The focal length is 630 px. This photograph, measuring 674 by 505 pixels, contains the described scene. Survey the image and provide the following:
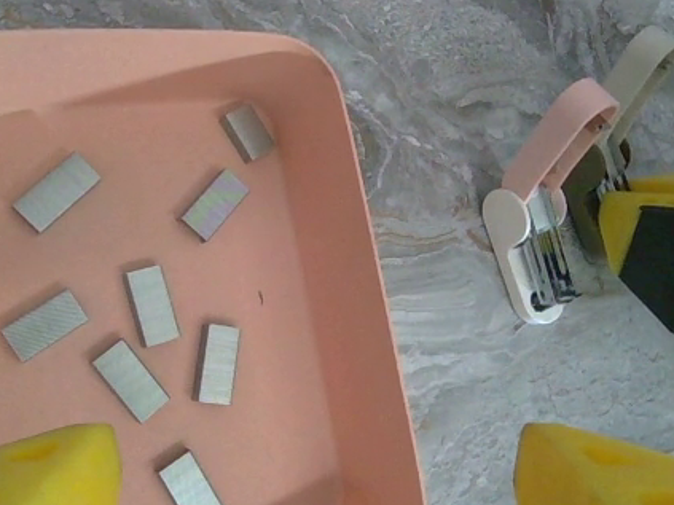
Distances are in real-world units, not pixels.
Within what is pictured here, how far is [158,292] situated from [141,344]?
0.72 inches

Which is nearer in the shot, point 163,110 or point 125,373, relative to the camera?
point 125,373

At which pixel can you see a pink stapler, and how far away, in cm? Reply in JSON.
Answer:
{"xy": [560, 199], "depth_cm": 28.3}

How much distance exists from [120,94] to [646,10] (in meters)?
0.324

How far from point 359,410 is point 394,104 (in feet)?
0.437

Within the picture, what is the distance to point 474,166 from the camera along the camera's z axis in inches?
11.58

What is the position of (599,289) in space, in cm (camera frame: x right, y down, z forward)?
(13.3, 1.8, 32.4)

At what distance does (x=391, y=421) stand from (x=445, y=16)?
0.194 m

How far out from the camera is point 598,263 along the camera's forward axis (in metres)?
0.324

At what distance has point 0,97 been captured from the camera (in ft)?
0.621

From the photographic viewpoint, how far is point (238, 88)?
0.228 meters

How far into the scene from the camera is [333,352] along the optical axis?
9.20 inches

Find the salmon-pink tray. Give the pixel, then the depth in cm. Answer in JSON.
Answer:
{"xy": [352, 258], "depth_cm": 21.7}

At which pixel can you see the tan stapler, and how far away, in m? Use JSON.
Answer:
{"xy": [647, 78], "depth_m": 0.269}

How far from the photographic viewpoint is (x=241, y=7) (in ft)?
0.808

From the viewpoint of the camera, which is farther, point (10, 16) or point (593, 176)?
point (593, 176)

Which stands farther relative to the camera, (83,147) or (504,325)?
(504,325)

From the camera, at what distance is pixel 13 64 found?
6.88 inches

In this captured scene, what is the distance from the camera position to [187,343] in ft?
0.711

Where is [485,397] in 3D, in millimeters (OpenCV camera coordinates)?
(65, 63, 279)
